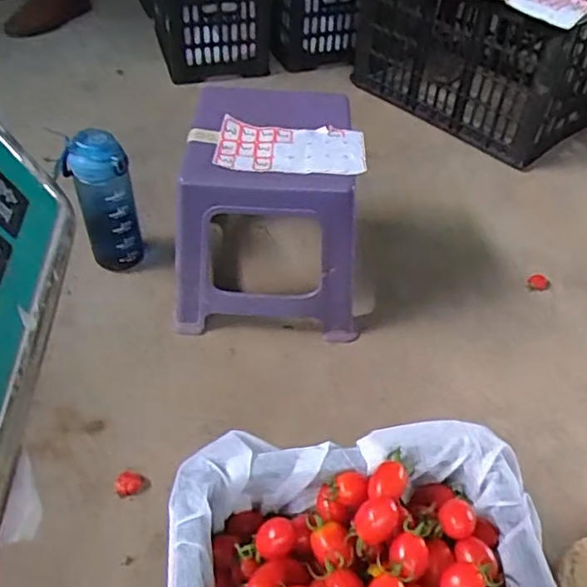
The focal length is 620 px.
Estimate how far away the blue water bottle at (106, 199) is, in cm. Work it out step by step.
Opposite edges: (78, 131), (133, 267)
True size ≈ 22.5 cm
Apparent size = √((133 - 78)² + (267 - 131)²) = 147 px
Depth = focal length × true size / apparent size = 620 × 22.5 / 147 = 94.9 cm
